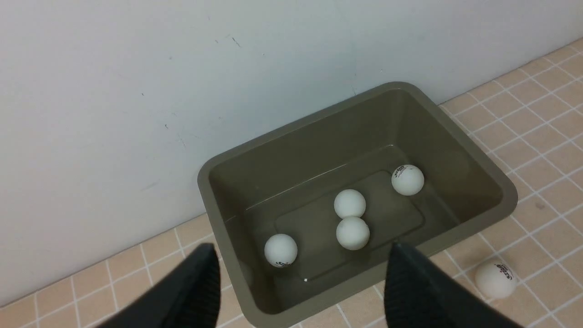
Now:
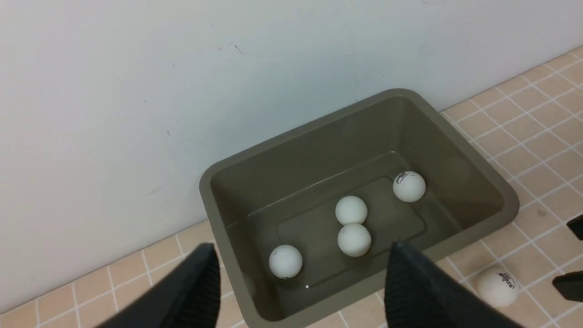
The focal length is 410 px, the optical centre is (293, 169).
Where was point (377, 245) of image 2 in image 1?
[375, 239]
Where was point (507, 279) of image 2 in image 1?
[505, 271]
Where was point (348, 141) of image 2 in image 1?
[346, 134]
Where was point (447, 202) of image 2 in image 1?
[446, 195]
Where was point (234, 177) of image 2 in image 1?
[233, 171]
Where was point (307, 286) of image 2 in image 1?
[305, 279]
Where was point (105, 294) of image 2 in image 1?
[104, 287]
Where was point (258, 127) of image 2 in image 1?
[256, 121]
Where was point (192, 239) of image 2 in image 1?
[190, 232]
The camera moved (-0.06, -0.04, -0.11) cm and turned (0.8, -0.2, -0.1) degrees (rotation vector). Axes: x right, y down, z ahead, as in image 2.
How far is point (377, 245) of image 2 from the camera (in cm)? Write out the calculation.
Match in image 1: (375, 239)
Lens distortion: small
With the camera's turn undone = (375, 239) rotated by (-0.8, 0.2, 0.1) degrees = (377, 245)
Disparity in x = 377 − 377 = 0 px, too small to triangulate
Depth by eye ≈ 51.6 cm
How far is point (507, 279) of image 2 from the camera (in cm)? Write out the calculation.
Match in image 1: (505, 271)
Lens distortion: small
With the camera's turn undone = (505, 271) rotated by (-0.8, 0.2, 0.1) degrees = (507, 278)
Disparity in y = 278 − 279 = -1 px, too small to triangulate
Depth by eye ≈ 43.6 cm
